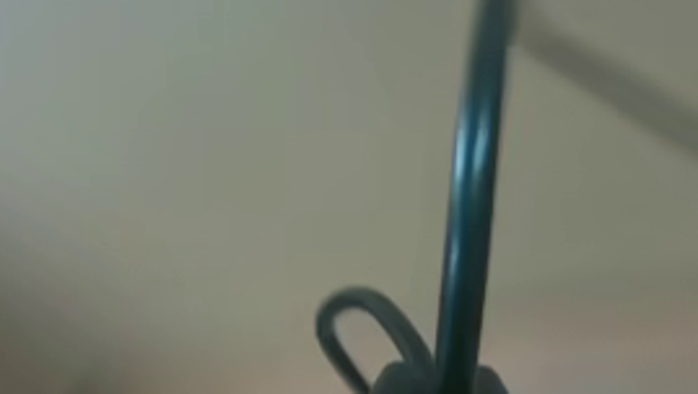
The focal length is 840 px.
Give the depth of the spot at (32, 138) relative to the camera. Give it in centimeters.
Estimated at 76.4 cm.
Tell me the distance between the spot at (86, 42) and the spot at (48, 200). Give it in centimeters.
That's roughly 23.5 cm.
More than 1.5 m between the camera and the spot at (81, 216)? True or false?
False
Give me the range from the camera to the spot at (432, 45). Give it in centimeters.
The camera is 53.9 cm from the spot at (432, 45).
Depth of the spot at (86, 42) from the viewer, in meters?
Maybe 0.647 m.
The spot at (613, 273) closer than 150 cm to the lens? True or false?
True
